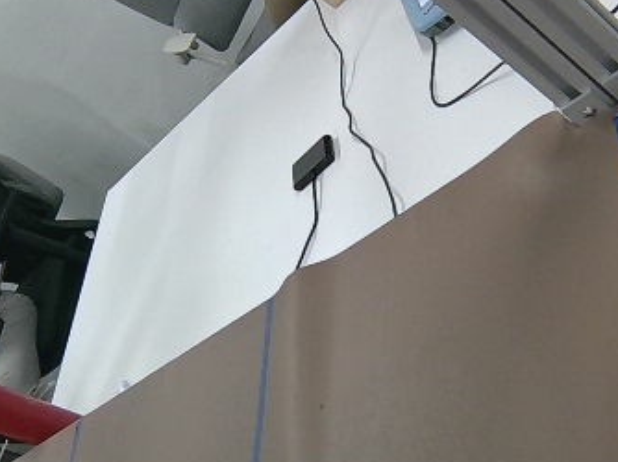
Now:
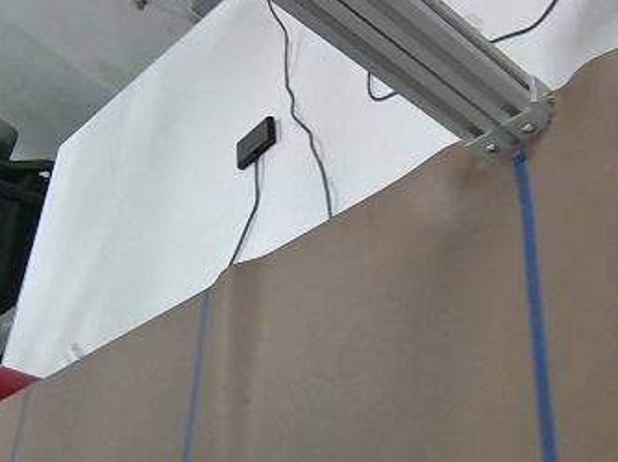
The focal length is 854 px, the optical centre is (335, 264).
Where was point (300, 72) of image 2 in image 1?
[357, 90]
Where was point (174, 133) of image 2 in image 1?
[227, 164]
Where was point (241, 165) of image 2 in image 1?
[298, 186]
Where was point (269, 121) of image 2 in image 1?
[326, 139]
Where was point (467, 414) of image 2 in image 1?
[582, 392]
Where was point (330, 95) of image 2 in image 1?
[391, 106]
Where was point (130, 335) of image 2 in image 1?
[189, 354]
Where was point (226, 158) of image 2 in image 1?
[282, 180]
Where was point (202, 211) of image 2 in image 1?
[258, 235]
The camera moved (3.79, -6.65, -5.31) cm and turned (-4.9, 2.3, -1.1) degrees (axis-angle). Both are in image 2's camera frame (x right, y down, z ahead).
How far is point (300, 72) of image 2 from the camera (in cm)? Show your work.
Match in image 1: (357, 90)
Lens distortion: small
Without the rotation = (357, 90) rotated by (4.9, -2.3, 1.1) degrees = (327, 13)
Disparity in y = 13 − 72 = -59 px
Pixels from centre = 13 − 264 = -251 px
Depth = (focal length × move down − pixels from centre × move ahead) ÷ disparity = (854 × (-6.65) − (-251) × (-5.31)) ÷ (-59) = (-5679.1 − 1332.81) ÷ (-59) = -7011.91 ÷ (-59) = 118.8 cm
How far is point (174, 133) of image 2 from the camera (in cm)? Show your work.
Match in image 1: (227, 164)
Lens distortion: small
Without the rotation = (227, 164) rotated by (4.9, -2.3, 1.1) degrees = (193, 86)
Disparity in y = 86 − 133 = -47 px
Pixels from centre = 86 − 264 = -178 px
Depth = (focal length × move down − pixels from centre × move ahead) ÷ disparity = (854 × (-6.65) − (-178) × (-5.31)) ÷ (-47) = (-5679.1 − 945.18) ÷ (-47) = -6624.28 ÷ (-47) = 140.9 cm
